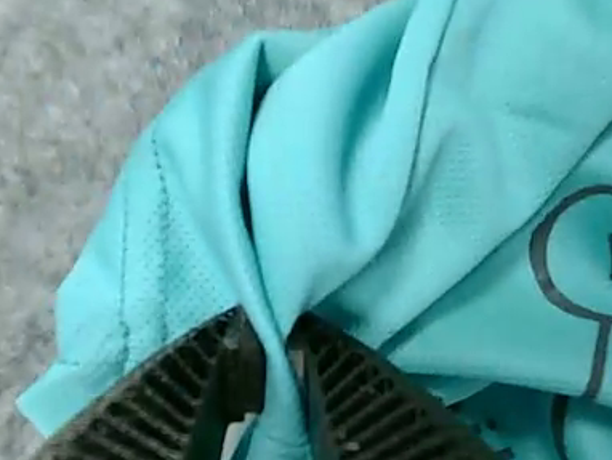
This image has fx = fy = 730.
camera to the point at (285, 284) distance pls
12.2cm
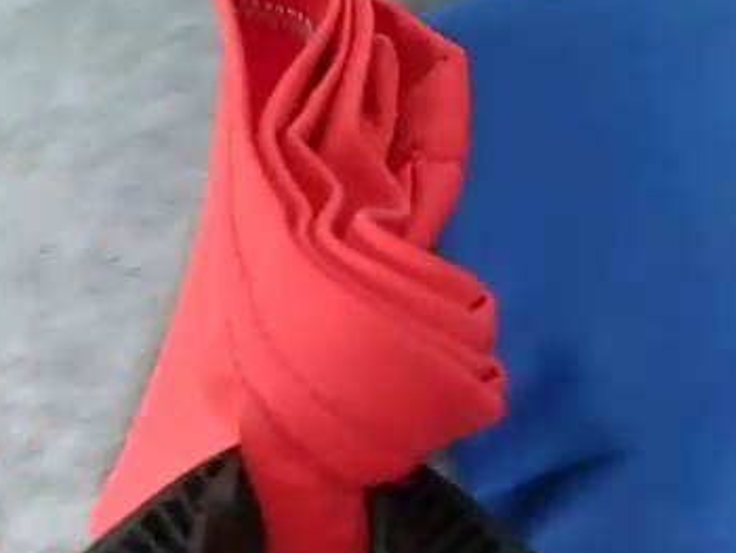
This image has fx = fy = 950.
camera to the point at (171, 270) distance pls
26.1cm
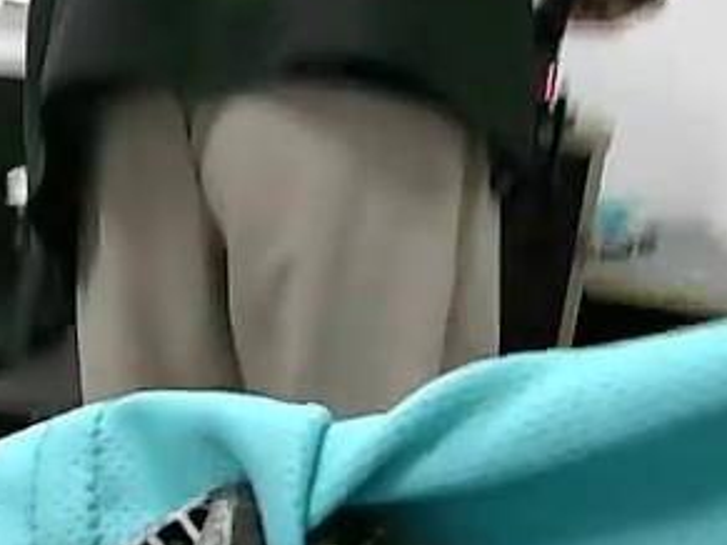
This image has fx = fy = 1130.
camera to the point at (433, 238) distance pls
72.0cm
